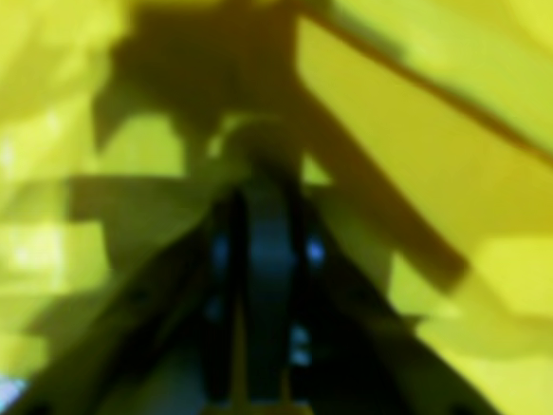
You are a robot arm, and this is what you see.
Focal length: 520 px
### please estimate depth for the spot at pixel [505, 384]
13.6 cm.

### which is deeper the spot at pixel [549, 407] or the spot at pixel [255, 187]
That's the spot at pixel [549, 407].

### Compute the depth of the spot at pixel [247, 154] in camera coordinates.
The camera is 11.9 cm from the spot at pixel [247, 154].

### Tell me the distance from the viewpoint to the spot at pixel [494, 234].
Close to 11.9 cm.

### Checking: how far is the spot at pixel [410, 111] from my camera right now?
Depth: 11.0 cm.

